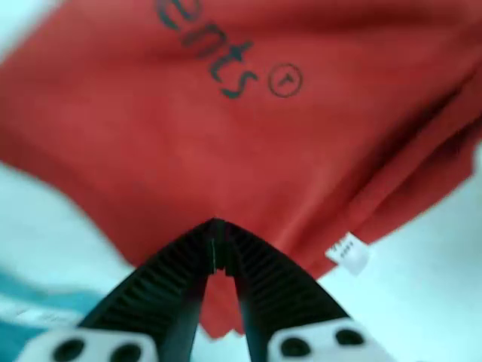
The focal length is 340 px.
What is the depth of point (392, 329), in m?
0.171
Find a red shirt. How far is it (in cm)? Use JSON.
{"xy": [248, 136], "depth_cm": 13.2}
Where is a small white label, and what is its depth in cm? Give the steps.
Position in the image: (348, 253)
Endpoints: (340, 266), (360, 239)
Size in the image = √((360 − 340)² + (266 − 239)²) = 34 px
Real size ≈ 1.6 cm
Depth = focal length × real size / size in the image = 340 × 1.6 / 34 = 16.0 cm
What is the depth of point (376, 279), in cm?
15.9
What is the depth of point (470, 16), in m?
0.114
